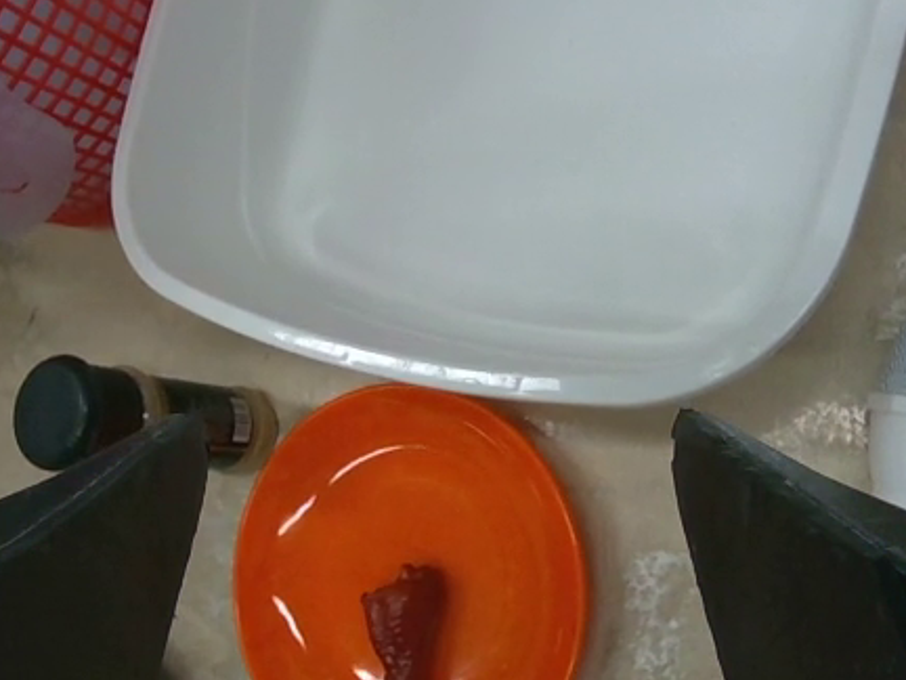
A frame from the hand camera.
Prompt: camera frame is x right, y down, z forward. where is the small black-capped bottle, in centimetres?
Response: (-12.3, 2.6, 27.8)

